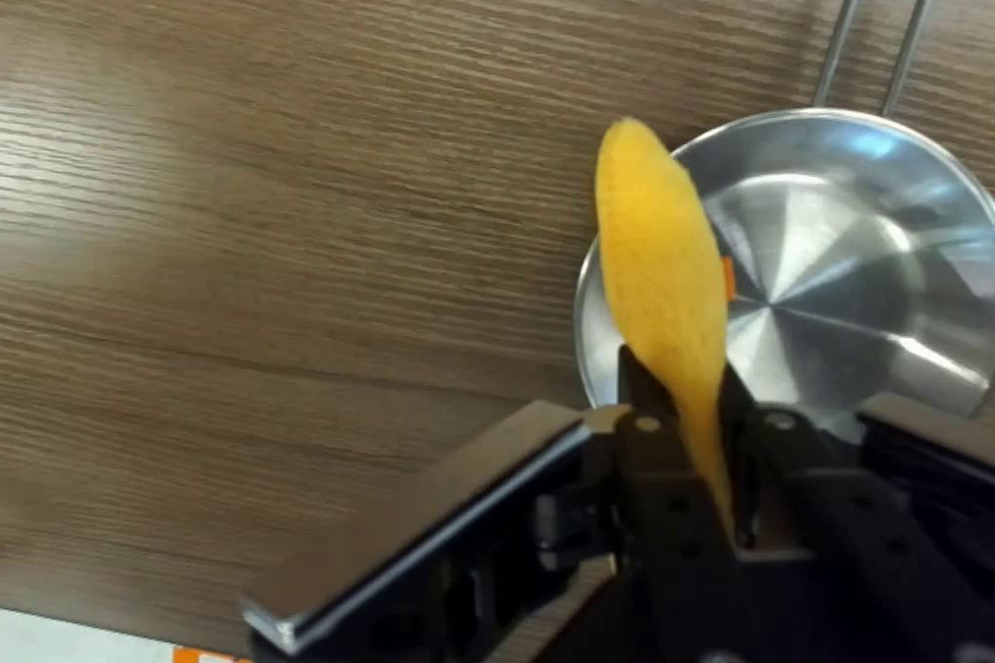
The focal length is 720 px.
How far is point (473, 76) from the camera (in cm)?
24.7
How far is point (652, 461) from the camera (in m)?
0.12
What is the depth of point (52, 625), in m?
0.35
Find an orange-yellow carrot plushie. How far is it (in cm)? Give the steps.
Location: (658, 247)
Endpoints: (621, 331), (726, 313)
Size in the image = sqrt((726 - 621)^2 + (331 - 313)^2) = 107 px
Real size: about 2.4 cm
Distance = focal length * real size / size in the image = 720 * 2.4 / 107 = 16.1 cm
